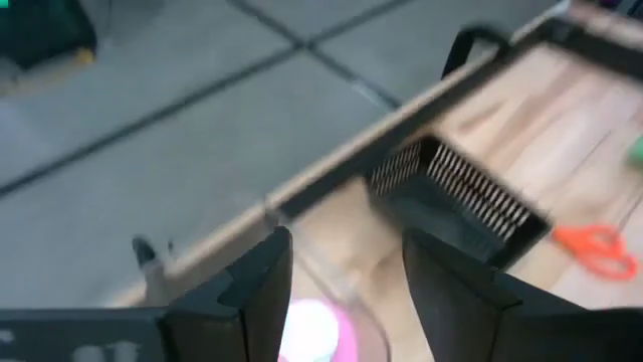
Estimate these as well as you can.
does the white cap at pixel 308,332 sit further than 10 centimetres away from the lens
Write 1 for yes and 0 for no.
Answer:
1
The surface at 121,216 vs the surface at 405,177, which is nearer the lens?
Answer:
surface at 405,177
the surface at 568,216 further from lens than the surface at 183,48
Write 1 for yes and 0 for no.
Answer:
0
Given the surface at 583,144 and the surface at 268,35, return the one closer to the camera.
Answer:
surface at 583,144
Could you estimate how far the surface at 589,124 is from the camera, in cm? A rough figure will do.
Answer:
45
